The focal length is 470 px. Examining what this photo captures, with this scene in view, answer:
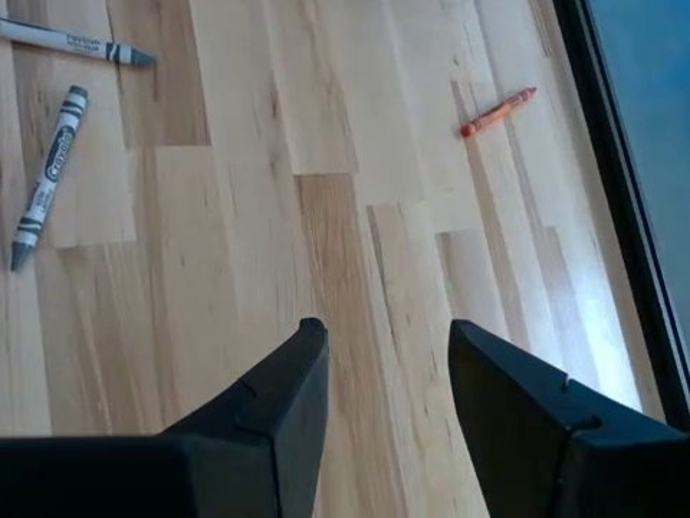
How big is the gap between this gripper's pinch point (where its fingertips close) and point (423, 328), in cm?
18.7

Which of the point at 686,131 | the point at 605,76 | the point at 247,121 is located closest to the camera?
the point at 247,121

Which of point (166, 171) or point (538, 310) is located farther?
point (538, 310)

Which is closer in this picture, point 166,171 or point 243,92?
point 166,171

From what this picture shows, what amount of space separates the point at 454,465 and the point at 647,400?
0.19m

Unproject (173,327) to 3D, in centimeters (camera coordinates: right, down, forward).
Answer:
(-8.5, 3.4, 23.2)

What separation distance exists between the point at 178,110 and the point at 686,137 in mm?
2532

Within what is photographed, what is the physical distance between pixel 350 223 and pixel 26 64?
18.4cm

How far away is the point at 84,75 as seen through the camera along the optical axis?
238 mm

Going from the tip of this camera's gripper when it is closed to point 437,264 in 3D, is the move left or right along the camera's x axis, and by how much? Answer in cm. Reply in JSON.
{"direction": "right", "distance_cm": 4.9}

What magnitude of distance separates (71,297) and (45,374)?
0.116 ft

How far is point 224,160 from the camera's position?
0.26m

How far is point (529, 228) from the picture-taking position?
1.131 ft

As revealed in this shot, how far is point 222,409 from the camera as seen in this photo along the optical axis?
0.06m

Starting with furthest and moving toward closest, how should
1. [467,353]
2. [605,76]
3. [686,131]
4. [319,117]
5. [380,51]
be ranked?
[686,131] > [605,76] > [380,51] > [319,117] > [467,353]

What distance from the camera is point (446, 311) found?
300 mm

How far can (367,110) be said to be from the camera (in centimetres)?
30.6

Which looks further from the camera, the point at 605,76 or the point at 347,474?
the point at 605,76

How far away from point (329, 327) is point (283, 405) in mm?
201

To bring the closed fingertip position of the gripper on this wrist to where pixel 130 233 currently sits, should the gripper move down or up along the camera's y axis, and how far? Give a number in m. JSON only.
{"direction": "up", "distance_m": 0.031}

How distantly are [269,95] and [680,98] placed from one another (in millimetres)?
2555

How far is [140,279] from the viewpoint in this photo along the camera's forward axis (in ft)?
0.75

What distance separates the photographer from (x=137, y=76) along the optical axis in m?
0.25

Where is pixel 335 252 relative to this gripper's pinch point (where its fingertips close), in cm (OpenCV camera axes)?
(-1.8, -2.2, 16.7)

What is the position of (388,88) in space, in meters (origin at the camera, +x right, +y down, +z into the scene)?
(0.030, -0.116, 0.317)

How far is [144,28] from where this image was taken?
25.5 cm

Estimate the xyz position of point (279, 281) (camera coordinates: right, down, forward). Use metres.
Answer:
(-0.036, 0.012, 0.258)
